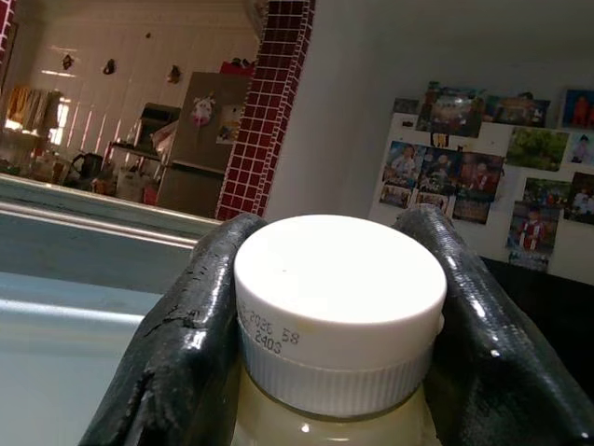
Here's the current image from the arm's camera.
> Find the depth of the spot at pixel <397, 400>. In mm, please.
Around 63mm.
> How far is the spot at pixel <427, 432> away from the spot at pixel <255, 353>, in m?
Around 0.036m, point to point.
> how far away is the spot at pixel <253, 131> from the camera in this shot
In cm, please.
I'd estimate 134.9cm.
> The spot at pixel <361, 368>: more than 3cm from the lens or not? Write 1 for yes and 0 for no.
1
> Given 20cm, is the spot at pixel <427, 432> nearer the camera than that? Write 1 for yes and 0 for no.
1
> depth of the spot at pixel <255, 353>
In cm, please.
6.2cm, roughly.
